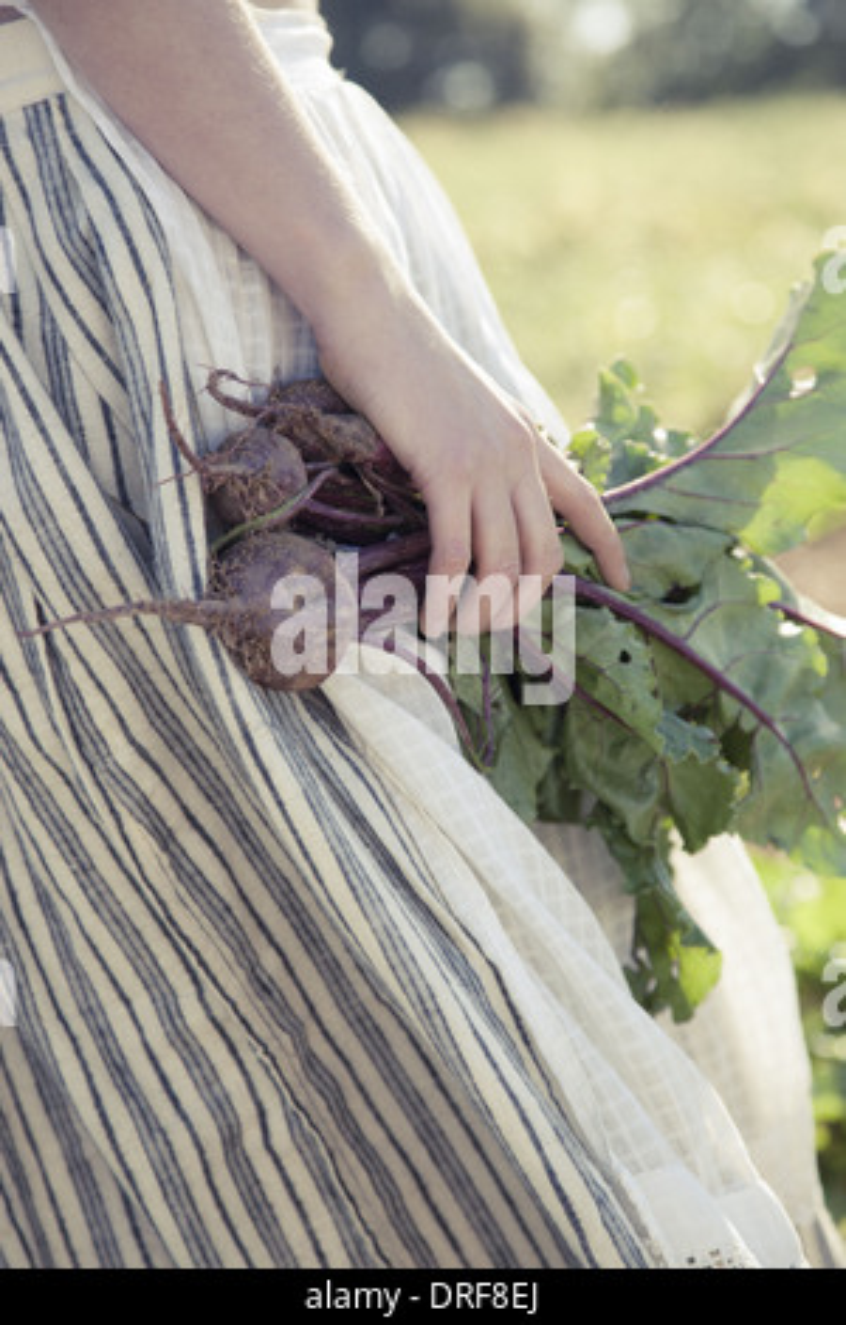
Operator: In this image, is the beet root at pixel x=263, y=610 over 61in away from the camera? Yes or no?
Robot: no
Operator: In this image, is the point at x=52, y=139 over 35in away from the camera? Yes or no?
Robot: yes
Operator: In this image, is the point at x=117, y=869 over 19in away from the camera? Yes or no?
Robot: yes
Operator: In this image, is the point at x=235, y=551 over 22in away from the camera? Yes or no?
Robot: yes
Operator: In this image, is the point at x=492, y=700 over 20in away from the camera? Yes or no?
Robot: yes
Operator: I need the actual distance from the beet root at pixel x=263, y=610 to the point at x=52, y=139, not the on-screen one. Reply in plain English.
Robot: The 3D distance between the beet root at pixel x=263, y=610 and the point at x=52, y=139 comes to 10.0in.
